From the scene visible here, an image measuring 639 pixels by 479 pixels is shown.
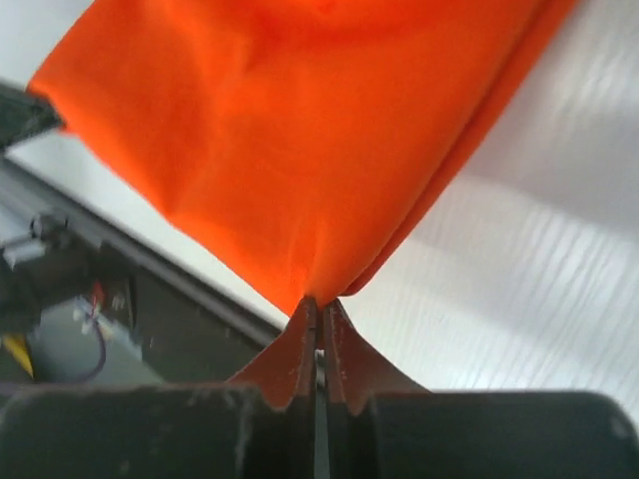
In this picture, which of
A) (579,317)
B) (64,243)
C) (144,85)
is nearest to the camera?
(579,317)

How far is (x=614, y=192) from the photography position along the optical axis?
6.67 inches

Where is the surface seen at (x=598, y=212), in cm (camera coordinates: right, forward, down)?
(11.5, 17.5, -1.1)

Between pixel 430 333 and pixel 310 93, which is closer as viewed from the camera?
pixel 310 93

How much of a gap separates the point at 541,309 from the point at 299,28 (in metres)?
0.172

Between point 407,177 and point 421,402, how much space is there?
13.9cm

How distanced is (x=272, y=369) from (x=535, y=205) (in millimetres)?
154

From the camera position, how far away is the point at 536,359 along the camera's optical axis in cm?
20.8

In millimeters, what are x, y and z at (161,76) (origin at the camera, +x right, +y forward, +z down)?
(-79, 218, -82)

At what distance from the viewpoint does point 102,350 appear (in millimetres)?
576

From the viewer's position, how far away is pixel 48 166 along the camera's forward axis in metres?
0.512

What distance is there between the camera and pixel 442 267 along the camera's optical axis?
0.226 m

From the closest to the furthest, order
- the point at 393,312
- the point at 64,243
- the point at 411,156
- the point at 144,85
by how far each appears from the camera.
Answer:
the point at 411,156, the point at 144,85, the point at 393,312, the point at 64,243

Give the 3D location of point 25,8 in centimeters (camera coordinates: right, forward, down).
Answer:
(-28.6, 42.7, -22.5)

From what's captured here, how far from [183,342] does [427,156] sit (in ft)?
1.114

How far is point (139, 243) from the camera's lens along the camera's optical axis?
0.426m

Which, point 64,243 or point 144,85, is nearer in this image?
point 144,85

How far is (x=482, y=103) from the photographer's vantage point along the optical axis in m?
0.168

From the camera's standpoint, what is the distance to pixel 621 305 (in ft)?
0.585

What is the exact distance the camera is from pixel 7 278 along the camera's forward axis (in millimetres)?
417

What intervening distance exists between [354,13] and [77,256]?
424 mm

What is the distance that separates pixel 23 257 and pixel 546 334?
0.496 metres

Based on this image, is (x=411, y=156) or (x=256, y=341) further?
(x=256, y=341)
